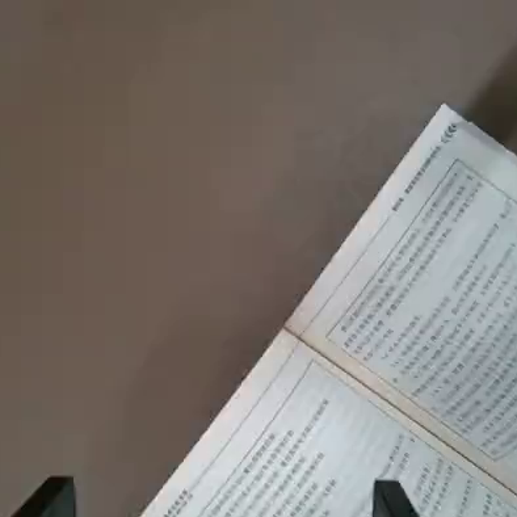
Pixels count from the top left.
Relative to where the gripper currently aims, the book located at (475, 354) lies 5.2 inches right and 0.6 inches up.
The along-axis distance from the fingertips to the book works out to 5.4 inches.
